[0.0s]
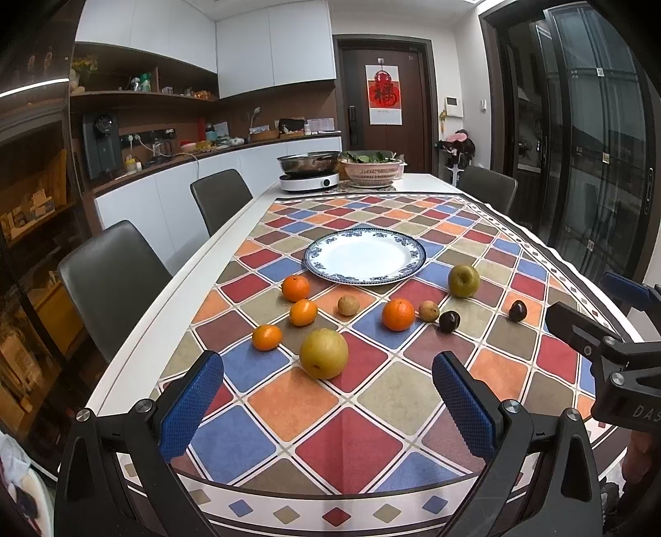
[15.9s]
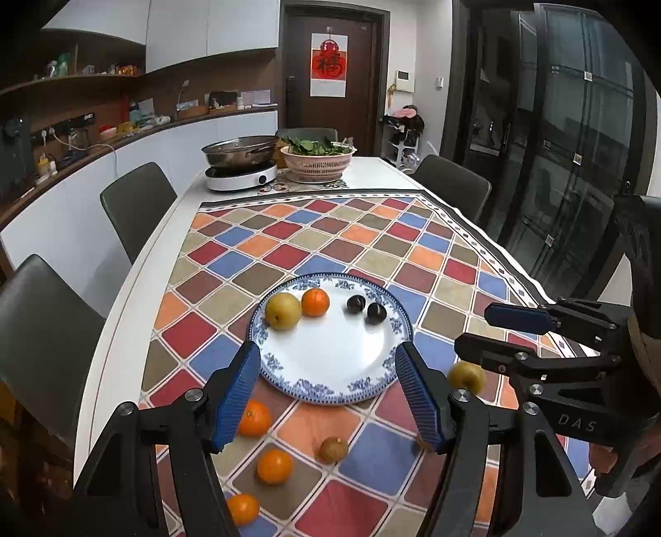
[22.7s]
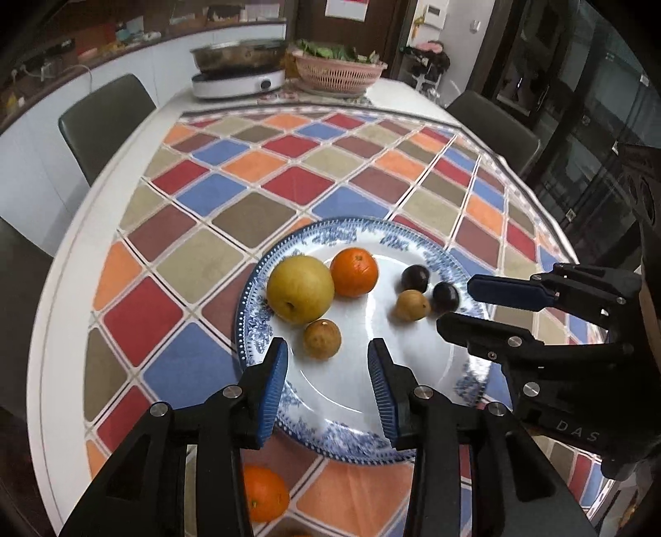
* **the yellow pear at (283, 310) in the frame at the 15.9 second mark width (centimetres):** 4.9
